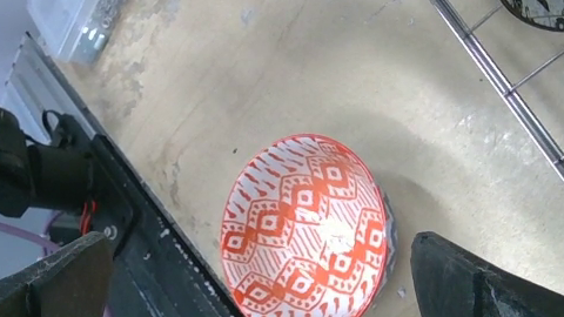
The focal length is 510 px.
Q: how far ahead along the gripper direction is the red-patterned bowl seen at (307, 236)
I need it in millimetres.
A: Around 104 mm forward.
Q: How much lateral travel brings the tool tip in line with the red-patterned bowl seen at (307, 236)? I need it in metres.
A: That's 0.028 m to the right.
